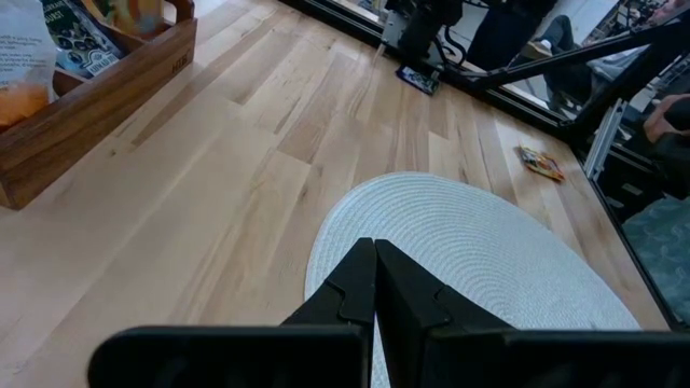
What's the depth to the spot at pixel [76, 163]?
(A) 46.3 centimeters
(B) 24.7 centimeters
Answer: (B)
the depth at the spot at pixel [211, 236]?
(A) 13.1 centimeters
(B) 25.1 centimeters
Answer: (B)
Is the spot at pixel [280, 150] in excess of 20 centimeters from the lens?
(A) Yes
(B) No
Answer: (A)
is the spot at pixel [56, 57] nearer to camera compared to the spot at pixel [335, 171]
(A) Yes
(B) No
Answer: (A)
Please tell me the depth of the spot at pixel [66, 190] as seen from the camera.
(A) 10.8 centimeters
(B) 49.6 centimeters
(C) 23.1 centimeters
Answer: (C)
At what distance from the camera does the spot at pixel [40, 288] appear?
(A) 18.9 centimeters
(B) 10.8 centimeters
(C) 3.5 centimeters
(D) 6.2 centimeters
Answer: (A)
